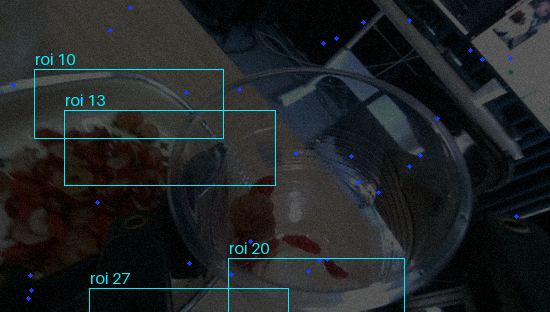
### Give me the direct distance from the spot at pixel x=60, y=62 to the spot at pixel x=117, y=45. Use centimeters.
I'd say 8 cm.

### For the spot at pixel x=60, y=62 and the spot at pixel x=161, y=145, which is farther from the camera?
The spot at pixel x=60, y=62, I'd say.

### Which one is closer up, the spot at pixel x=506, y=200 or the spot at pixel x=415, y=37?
the spot at pixel x=415, y=37

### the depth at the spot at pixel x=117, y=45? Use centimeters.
Estimated at 36 cm.

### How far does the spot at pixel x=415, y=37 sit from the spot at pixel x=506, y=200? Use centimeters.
Just about 134 cm.

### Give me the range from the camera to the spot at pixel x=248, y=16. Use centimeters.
Approximately 172 cm.

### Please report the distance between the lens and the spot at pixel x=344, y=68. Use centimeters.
The spot at pixel x=344, y=68 sits about 173 cm away.

